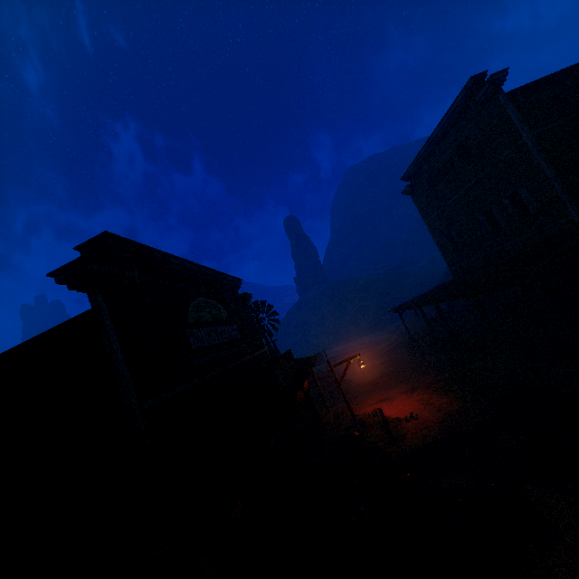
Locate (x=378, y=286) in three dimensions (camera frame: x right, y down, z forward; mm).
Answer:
(17978, -639, 58406)

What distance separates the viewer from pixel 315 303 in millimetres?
75000

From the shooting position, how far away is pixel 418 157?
64.7ft

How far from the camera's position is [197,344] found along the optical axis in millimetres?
8914

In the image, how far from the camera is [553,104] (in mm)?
12945

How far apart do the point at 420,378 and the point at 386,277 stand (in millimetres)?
46886

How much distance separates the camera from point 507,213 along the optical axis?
1523 cm

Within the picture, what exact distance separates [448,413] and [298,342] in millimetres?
60662

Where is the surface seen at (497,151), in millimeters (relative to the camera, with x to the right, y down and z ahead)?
(10332, -6865, 14406)

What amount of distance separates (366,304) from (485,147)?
43.3 meters

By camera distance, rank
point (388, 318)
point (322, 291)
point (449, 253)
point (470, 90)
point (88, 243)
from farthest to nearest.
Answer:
point (322, 291) → point (388, 318) → point (449, 253) → point (470, 90) → point (88, 243)

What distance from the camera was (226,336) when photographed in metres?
11.2

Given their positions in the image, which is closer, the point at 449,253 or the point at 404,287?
the point at 449,253

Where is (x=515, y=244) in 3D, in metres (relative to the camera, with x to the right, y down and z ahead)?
(12.18, -2.42, 15.62)

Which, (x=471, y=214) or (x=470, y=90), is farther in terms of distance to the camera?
(x=471, y=214)

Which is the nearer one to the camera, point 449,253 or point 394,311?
point 449,253

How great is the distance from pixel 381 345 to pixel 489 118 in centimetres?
2466

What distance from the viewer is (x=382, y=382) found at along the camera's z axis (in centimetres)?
1908

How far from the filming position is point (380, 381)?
63.8 ft

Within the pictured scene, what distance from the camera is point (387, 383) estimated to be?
1836 centimetres

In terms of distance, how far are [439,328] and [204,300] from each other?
65.0 feet

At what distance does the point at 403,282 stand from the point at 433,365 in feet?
141

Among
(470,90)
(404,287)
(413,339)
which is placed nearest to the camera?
(470,90)
